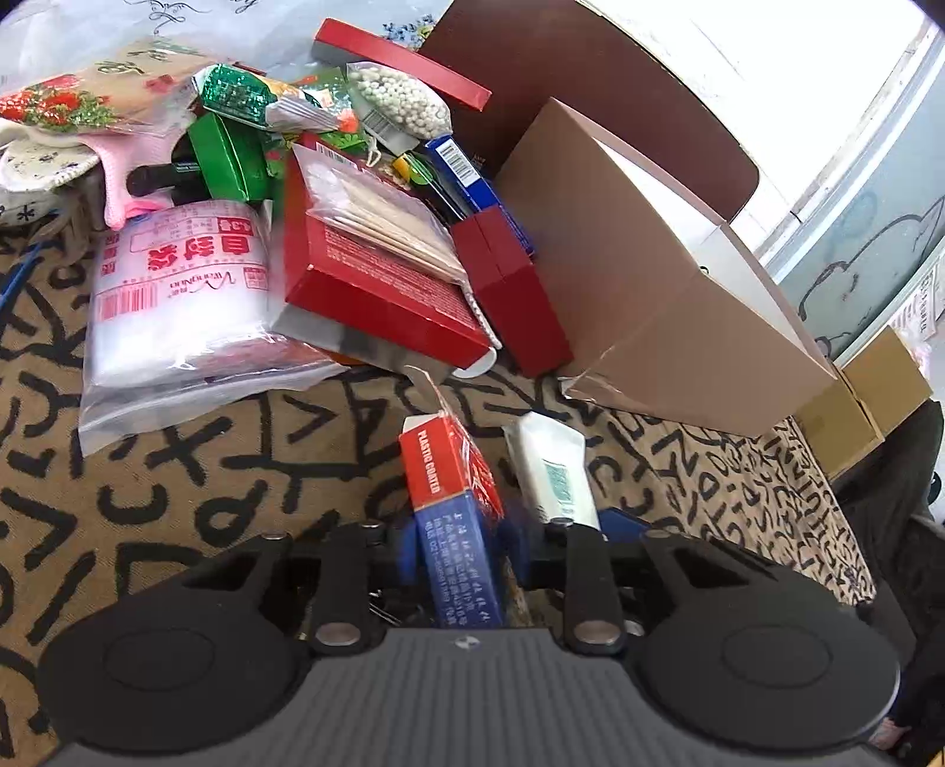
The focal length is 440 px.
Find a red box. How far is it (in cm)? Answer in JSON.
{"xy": [510, 294], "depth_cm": 21.4}
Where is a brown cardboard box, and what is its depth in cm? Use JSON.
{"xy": [677, 325], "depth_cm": 22.1}
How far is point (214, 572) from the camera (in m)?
0.076
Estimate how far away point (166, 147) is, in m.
0.155
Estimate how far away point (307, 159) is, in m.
0.171
